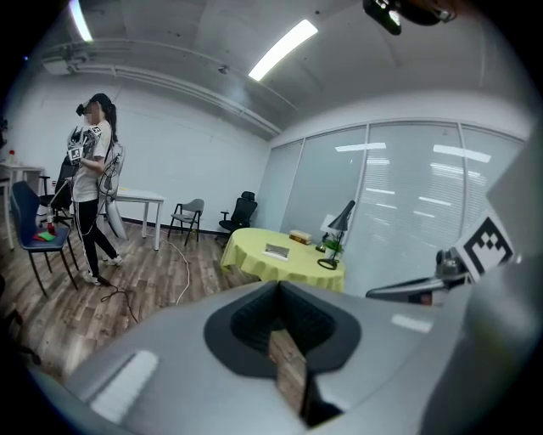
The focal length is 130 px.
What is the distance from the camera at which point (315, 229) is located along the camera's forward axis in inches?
65.06

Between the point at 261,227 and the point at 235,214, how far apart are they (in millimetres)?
678

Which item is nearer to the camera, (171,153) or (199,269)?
(199,269)

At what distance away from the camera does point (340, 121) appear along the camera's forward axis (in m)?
1.528

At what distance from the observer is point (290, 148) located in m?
2.390

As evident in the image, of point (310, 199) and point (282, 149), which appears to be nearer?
point (310, 199)

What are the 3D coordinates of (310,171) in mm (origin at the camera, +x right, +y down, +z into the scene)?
(554, -703, 1886)

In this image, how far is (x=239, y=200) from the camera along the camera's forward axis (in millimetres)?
2839

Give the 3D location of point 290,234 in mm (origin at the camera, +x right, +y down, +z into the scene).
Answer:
(185, 203, 1445)

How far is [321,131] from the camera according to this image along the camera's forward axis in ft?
5.794

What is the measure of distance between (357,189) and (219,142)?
2.807 meters

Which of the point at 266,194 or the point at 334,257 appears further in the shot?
the point at 266,194

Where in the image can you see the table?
(280,263)

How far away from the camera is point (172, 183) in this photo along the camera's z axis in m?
2.130

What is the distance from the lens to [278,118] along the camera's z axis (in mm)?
2854

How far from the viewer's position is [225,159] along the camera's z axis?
2629 mm

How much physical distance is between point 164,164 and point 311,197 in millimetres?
2821

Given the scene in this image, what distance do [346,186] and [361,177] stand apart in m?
0.206
